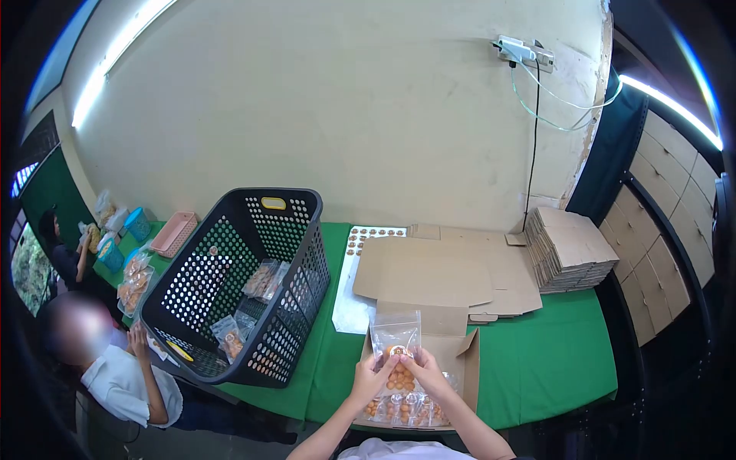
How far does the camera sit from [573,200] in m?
0.783

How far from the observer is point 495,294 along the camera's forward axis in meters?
0.729

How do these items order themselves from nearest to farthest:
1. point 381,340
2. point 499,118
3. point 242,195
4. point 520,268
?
point 381,340 → point 499,118 → point 242,195 → point 520,268

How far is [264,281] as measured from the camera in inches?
31.65

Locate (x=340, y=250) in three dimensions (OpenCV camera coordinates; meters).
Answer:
(-0.125, 0.065, 0.922)

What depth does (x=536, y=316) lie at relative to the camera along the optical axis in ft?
2.201

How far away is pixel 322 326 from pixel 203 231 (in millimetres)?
517

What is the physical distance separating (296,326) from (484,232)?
0.857 metres

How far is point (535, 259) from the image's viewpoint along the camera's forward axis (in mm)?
814

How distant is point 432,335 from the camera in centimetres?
68.4

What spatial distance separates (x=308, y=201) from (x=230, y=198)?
0.323 metres

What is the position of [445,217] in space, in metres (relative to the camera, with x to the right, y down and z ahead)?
(0.314, -0.067, 0.973)

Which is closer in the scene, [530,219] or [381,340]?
[381,340]

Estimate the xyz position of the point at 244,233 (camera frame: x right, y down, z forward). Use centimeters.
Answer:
(-49.0, 0.1, 80.9)

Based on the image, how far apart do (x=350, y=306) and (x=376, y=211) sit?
434 millimetres

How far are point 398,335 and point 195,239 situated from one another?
2.246ft

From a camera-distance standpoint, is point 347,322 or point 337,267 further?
point 337,267

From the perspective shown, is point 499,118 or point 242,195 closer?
point 499,118

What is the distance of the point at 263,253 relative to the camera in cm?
89.6

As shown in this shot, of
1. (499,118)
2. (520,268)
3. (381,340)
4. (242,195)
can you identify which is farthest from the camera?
(520,268)

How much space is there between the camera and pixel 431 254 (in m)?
0.869

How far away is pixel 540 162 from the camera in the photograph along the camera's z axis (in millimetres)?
686

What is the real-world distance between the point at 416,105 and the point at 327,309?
0.738 meters
